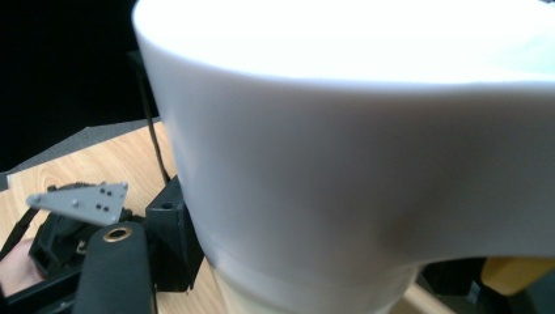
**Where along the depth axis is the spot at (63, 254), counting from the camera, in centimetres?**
24.1 centimetres.

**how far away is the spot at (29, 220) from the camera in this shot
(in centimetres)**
26.2 centimetres.

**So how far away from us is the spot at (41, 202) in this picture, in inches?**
8.3 inches.

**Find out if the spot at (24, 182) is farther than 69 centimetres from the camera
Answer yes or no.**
No.

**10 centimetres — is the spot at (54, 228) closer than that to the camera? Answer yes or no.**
No.

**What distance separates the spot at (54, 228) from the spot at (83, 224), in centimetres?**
2.5 centimetres.

